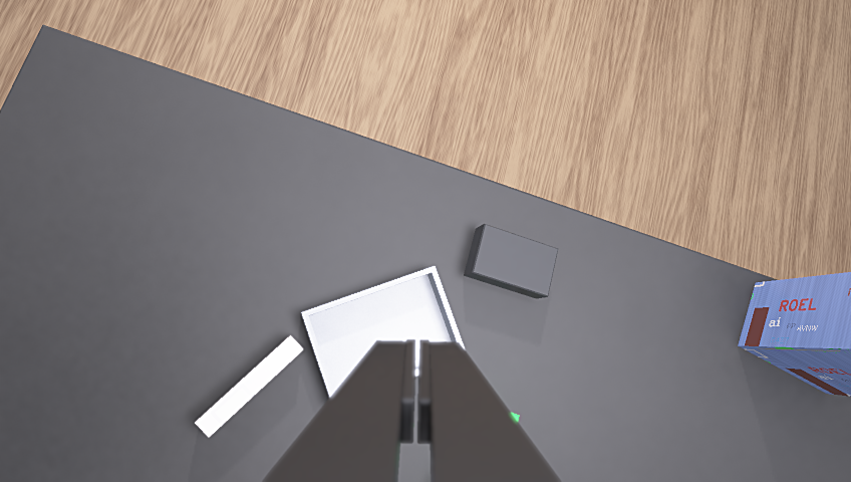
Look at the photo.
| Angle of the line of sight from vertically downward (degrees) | 17 |
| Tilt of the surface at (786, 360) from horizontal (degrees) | 90 |
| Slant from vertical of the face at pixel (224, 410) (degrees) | 90 |
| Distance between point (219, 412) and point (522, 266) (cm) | 19.6 |
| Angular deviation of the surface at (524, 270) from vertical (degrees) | 90 |
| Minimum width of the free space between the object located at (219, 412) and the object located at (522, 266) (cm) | 11.1 |
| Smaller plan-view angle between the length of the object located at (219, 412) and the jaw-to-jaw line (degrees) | 45 |
